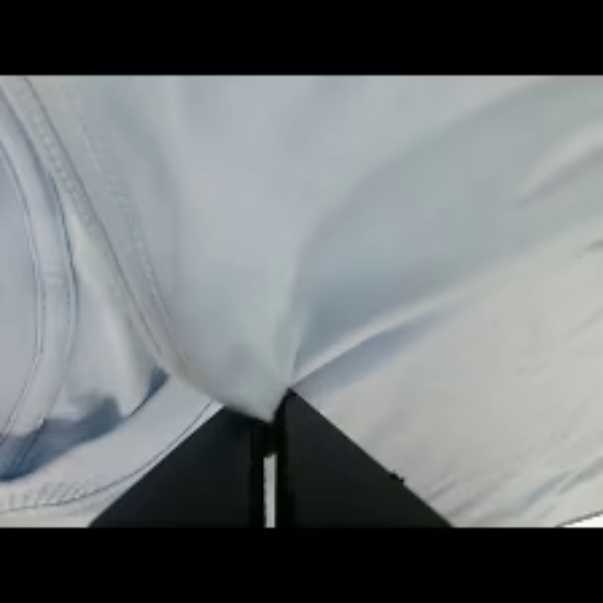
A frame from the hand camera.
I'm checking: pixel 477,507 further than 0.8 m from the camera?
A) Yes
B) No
B
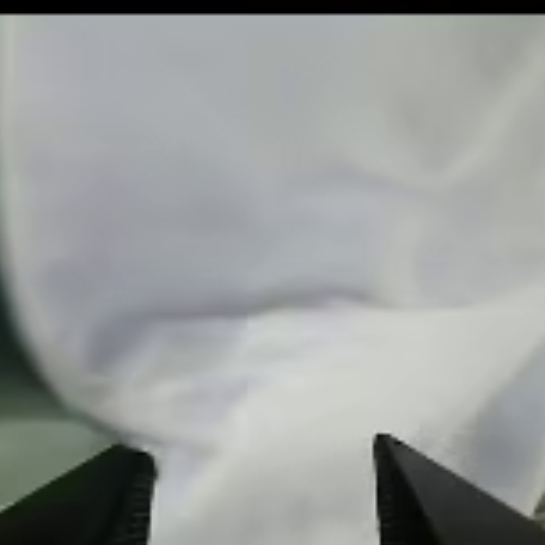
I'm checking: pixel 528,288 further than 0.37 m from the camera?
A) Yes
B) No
B
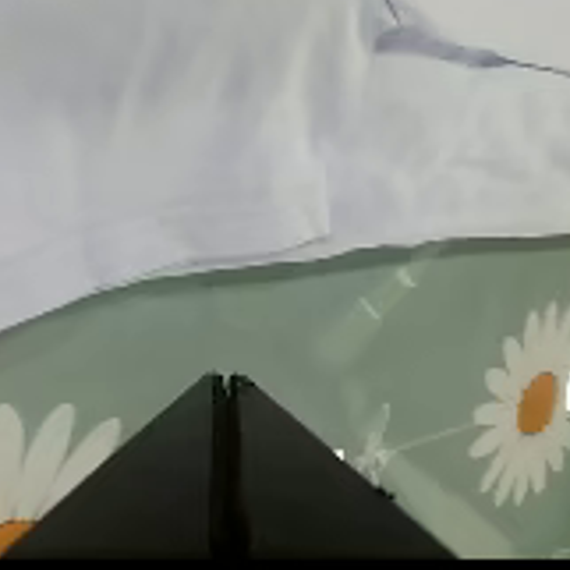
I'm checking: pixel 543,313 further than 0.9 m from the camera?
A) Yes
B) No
B
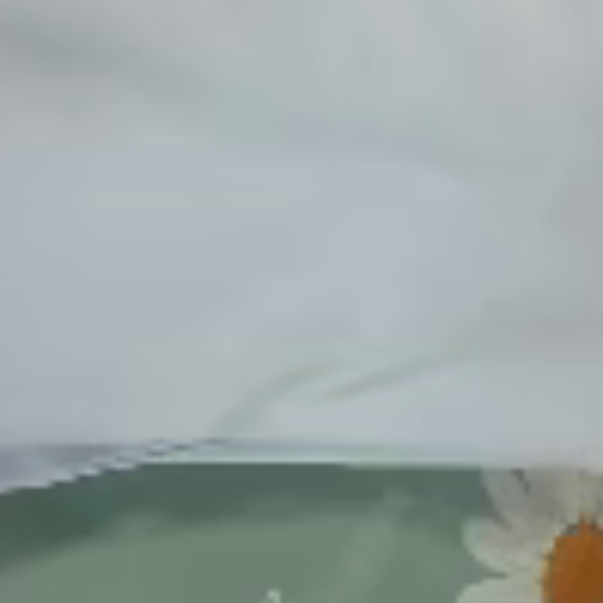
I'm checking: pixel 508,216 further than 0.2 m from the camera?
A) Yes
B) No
A
